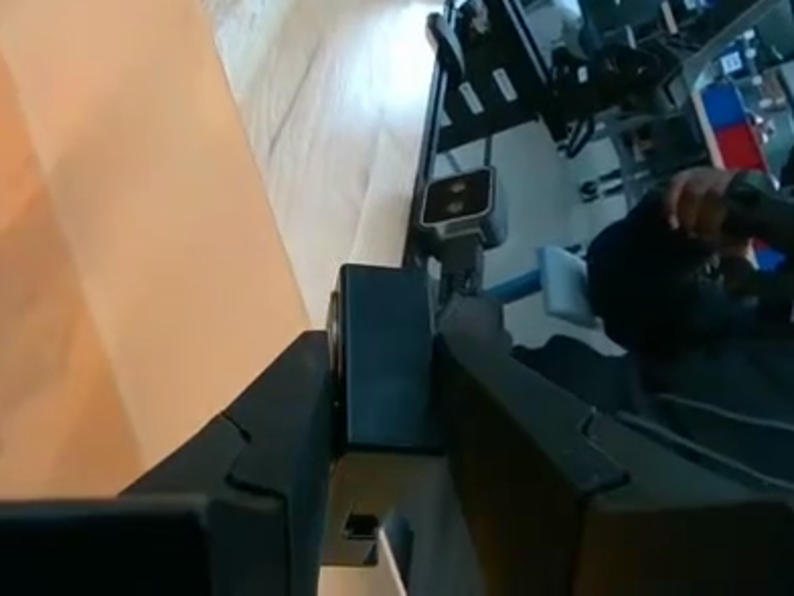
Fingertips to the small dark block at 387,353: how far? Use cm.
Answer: 1.1 cm
